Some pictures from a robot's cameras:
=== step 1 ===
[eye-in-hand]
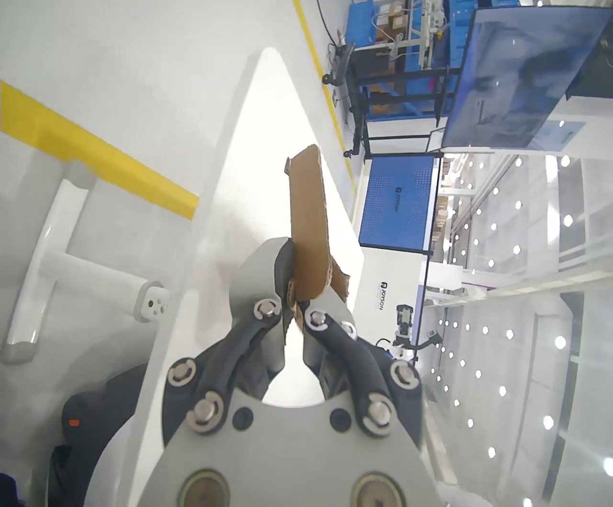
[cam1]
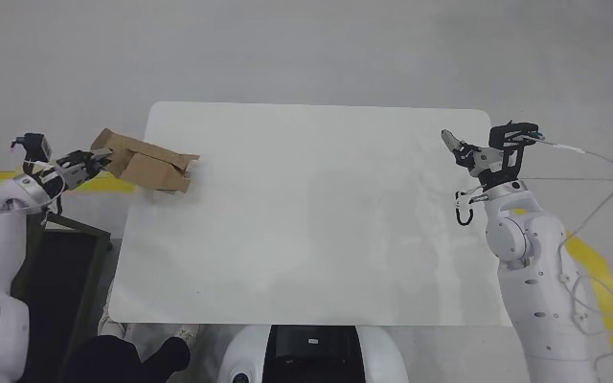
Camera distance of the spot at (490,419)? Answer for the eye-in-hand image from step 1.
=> Approximately 14.2 feet
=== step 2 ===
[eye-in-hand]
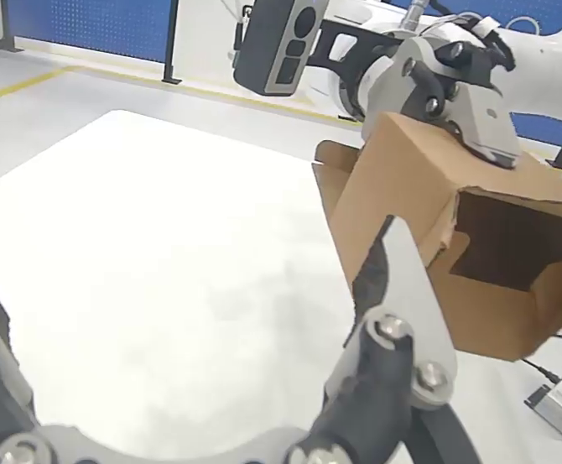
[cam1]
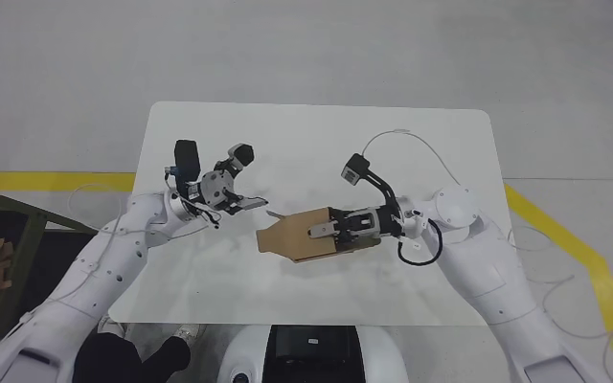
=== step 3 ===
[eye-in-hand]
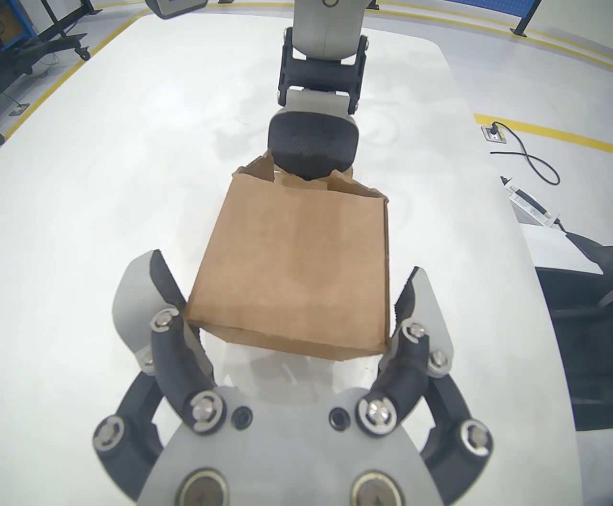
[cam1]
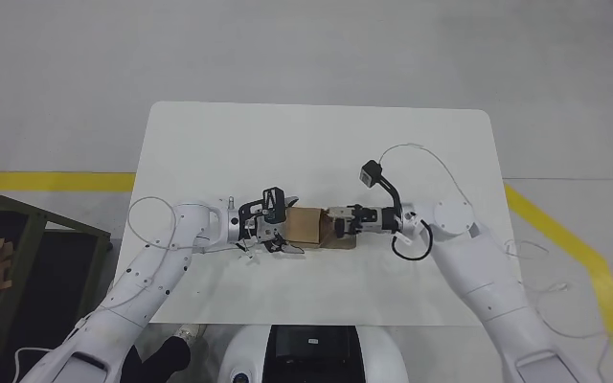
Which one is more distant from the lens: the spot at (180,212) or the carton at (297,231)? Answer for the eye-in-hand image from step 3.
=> The spot at (180,212)
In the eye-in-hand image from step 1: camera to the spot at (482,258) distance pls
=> Approximately 16.2 feet
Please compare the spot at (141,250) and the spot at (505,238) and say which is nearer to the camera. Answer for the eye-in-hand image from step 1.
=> The spot at (141,250)
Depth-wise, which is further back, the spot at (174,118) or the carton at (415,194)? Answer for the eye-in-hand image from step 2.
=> The spot at (174,118)
